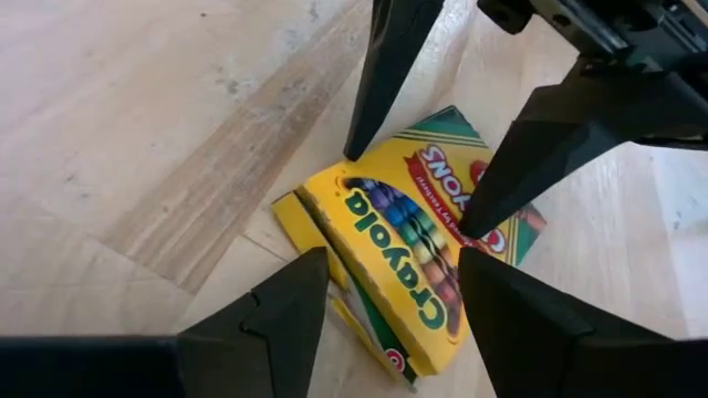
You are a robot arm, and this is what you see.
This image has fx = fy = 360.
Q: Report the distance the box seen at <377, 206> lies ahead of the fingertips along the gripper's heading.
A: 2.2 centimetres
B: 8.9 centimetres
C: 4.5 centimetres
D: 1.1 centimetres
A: D: 1.1 centimetres
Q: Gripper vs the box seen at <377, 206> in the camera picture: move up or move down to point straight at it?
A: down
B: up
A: B: up
